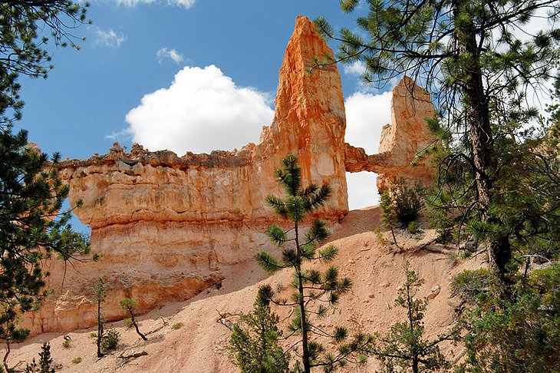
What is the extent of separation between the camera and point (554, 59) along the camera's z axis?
23.7ft

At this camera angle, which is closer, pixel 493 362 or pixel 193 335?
pixel 493 362

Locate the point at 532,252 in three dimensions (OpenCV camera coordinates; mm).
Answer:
(5103, 1344, 9875)

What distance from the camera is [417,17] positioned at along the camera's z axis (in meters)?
7.96

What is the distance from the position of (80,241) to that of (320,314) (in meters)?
5.32

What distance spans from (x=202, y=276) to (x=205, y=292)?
907mm

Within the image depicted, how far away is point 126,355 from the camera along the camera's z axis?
18.9 metres

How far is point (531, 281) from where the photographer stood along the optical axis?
26.1 feet

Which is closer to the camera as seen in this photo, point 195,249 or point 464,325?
point 464,325

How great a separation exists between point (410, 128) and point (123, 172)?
58.0 feet

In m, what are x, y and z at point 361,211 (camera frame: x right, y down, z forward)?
(4.65, 1.42, 27.77)

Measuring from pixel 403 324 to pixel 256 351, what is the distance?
395 centimetres

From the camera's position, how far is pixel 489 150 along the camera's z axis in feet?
24.3

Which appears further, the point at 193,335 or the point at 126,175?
the point at 126,175

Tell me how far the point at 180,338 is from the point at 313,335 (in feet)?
17.8

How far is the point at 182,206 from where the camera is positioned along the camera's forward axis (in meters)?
26.1

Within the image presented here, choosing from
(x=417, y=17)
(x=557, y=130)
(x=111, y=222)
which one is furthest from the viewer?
(x=111, y=222)

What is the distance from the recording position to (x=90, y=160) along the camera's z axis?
26125 millimetres

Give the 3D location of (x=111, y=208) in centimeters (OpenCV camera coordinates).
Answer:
(-869, 113, 2517)

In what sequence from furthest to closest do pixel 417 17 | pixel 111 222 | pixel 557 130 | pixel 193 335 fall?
1. pixel 111 222
2. pixel 193 335
3. pixel 557 130
4. pixel 417 17

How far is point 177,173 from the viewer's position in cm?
2659

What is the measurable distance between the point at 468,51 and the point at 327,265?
50.8 ft

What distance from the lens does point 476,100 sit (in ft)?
24.8
